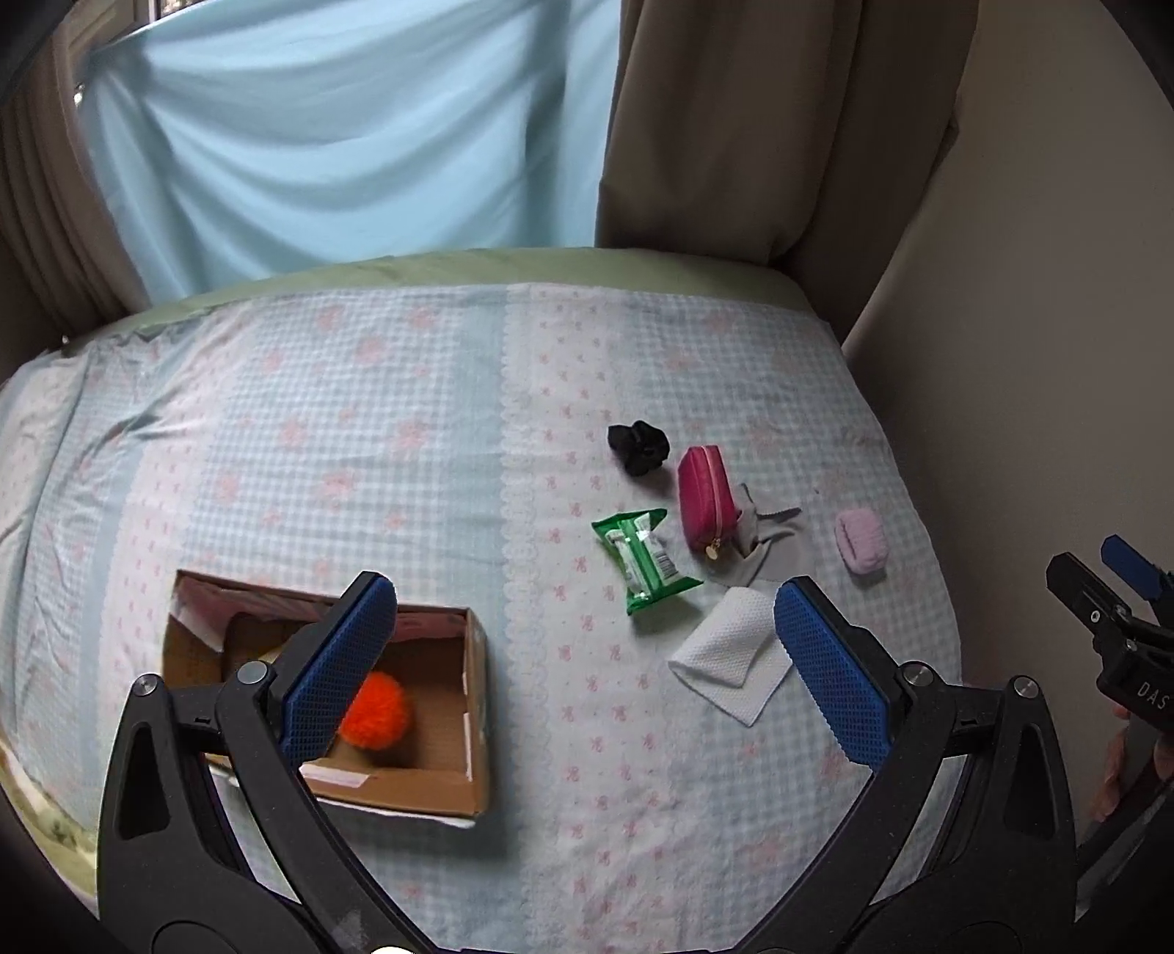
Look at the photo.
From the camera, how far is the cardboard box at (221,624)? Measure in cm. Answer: Approximately 33.4 cm.
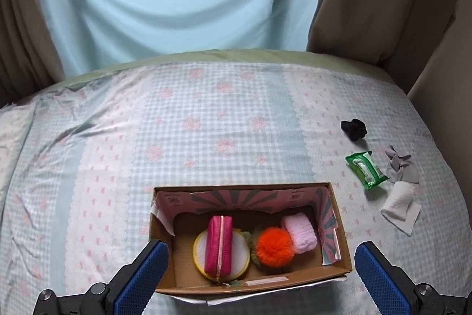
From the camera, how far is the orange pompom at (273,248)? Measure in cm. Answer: Approximately 36.5 cm.
